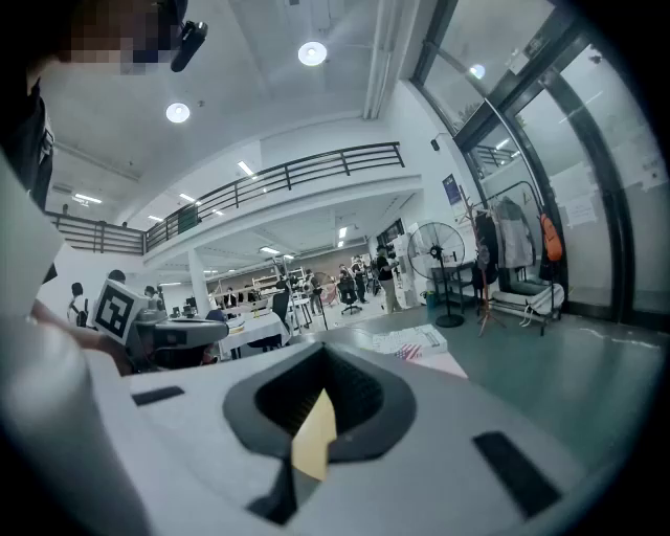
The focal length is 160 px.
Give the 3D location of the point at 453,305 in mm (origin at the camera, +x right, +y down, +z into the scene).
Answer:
(2206, 655, 2286)

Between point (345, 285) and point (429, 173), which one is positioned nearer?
point (429, 173)

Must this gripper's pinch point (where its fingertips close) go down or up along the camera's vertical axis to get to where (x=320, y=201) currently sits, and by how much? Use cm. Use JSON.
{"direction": "up", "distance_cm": 129.9}

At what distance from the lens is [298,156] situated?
10.314 ft

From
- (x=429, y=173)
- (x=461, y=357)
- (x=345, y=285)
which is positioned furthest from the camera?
(x=345, y=285)

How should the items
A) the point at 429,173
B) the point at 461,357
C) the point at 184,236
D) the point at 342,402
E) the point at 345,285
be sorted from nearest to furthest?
the point at 342,402 → the point at 461,357 → the point at 429,173 → the point at 184,236 → the point at 345,285

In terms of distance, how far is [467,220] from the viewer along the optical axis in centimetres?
187.3

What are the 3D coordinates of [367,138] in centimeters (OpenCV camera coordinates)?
(97.3, -308.3, 309.5)

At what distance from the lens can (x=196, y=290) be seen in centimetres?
303.6

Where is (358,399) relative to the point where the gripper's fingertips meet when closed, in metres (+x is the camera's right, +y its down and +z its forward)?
(0.025, 0.024, -0.030)

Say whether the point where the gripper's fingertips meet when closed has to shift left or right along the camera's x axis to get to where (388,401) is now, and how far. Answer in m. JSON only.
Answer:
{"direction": "right", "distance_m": 0.038}

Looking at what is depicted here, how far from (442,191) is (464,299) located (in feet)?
6.16

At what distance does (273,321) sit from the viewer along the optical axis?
1.52 meters

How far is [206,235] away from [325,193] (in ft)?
8.87

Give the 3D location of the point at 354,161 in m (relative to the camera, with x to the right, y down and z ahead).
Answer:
(0.594, -2.321, 3.054)

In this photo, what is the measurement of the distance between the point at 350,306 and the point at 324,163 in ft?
12.91

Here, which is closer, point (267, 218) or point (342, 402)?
point (342, 402)

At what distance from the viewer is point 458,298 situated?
212.5 centimetres

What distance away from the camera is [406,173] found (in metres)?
2.72

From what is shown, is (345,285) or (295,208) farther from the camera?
(345,285)

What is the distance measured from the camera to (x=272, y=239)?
4.47 meters

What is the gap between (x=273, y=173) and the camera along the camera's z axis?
3125 mm

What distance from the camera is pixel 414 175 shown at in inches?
106.53

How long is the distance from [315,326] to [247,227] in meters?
2.81

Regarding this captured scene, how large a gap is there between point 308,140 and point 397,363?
4394 millimetres

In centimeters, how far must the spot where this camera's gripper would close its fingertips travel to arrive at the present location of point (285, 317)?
220.2

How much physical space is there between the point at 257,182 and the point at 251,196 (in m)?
0.34
